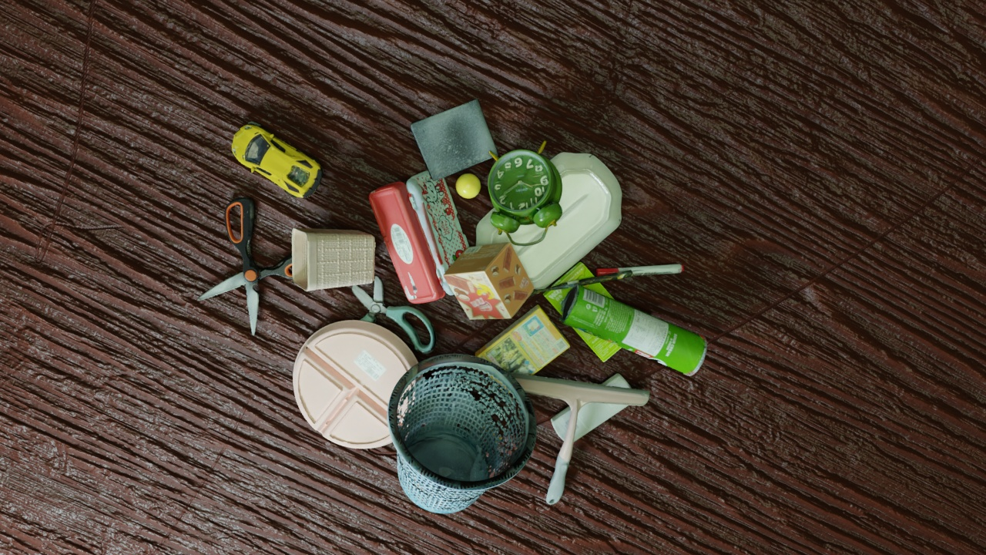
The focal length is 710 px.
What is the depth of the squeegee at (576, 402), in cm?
120.6
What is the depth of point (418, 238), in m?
1.103
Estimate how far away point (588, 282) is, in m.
1.150
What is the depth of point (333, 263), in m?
1.069
